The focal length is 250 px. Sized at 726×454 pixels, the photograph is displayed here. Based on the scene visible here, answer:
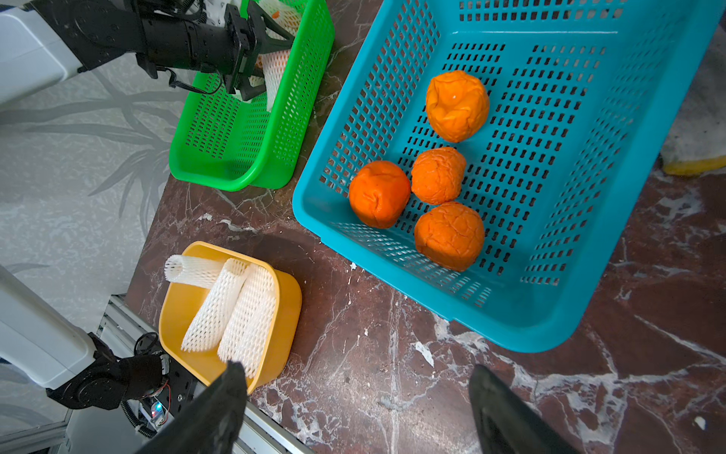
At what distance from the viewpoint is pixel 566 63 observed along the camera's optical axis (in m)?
0.284

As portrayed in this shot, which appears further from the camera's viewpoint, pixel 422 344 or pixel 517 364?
pixel 422 344

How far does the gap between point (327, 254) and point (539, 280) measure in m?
0.254

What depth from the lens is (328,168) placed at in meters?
0.301

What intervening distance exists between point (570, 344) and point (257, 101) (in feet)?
2.000

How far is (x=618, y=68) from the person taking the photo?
0.251 meters

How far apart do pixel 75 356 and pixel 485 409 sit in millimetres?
505

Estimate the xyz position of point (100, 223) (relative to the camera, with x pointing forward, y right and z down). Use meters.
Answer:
(0.607, -0.605, -0.011)

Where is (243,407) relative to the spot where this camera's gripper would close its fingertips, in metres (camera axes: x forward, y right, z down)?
(-0.002, -0.041, 0.010)

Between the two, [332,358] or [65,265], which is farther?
[65,265]

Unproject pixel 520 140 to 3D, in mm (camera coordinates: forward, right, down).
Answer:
(291, 189, -93)

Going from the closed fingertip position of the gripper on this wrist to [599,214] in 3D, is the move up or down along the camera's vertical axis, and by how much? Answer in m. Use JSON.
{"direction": "up", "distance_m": 0.059}

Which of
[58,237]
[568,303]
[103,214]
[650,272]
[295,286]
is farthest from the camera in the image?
[103,214]

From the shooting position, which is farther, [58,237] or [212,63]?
[58,237]

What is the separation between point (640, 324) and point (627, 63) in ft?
0.713

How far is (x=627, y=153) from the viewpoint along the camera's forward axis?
0.161 meters

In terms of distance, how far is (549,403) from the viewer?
0.229 metres

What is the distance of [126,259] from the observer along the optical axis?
2.163 feet

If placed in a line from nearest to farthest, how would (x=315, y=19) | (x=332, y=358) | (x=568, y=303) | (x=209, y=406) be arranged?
(x=209, y=406) < (x=568, y=303) < (x=332, y=358) < (x=315, y=19)

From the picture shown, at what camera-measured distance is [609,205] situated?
0.159 metres

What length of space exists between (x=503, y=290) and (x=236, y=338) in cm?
35.1

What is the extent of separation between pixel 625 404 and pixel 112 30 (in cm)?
59.1

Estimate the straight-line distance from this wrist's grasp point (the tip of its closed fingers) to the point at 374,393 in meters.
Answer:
0.243

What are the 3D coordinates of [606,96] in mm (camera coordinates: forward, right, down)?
(249, 246, -120)

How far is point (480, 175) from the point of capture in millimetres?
297

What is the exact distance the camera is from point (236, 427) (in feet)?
0.288

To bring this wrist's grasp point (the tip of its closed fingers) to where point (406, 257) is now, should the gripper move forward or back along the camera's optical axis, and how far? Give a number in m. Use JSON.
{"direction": "forward", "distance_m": 0.163}
